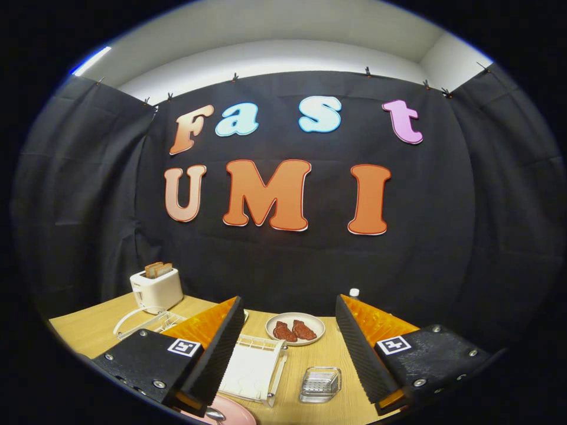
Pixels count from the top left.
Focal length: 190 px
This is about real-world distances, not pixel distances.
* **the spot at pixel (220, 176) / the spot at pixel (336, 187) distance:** 0.483 meters
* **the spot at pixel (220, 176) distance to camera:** 0.790 meters
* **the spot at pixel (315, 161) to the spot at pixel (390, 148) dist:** 0.318 meters
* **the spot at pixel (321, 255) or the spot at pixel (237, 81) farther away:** the spot at pixel (237, 81)
